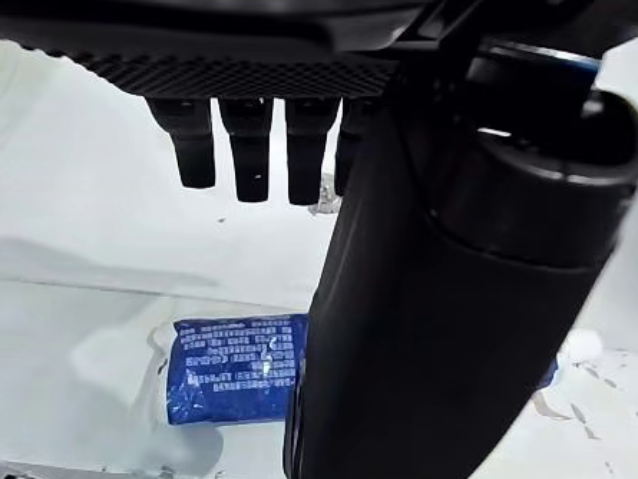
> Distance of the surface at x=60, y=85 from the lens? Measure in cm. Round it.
Roughly 36 cm from the viewpoint.
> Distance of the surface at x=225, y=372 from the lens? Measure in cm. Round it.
Roughly 20 cm from the viewpoint.
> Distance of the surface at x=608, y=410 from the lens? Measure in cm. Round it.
Roughly 23 cm from the viewpoint.
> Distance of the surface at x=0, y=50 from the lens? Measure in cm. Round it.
Roughly 38 cm from the viewpoint.
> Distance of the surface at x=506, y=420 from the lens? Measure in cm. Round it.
Roughly 7 cm from the viewpoint.
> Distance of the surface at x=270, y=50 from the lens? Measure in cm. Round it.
Roughly 6 cm from the viewpoint.
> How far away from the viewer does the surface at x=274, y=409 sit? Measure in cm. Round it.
It's about 20 cm away.
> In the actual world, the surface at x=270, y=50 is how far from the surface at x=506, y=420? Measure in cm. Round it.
They're about 6 cm apart.
